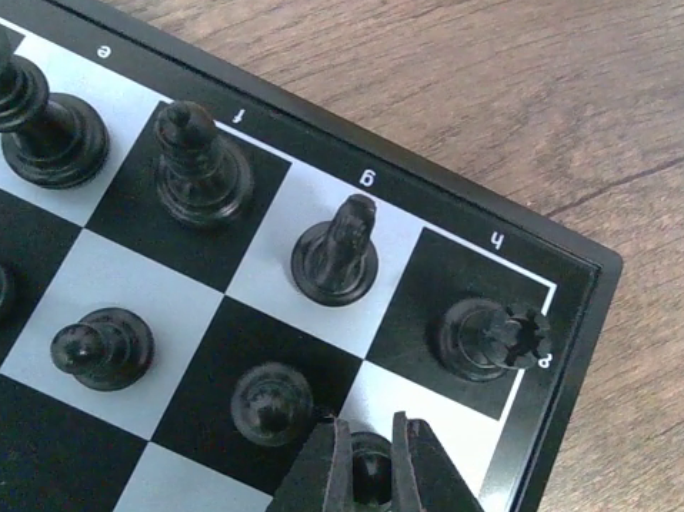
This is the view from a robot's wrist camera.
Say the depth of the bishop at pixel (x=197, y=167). 3.9 inches
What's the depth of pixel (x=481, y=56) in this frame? 5.9 inches
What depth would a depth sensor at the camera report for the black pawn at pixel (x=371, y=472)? 4.0 inches
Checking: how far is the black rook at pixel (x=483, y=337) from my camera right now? 3.9 inches
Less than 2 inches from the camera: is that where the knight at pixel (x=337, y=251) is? No
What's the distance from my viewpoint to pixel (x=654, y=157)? 5.9 inches
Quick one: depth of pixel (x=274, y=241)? 4.7 inches
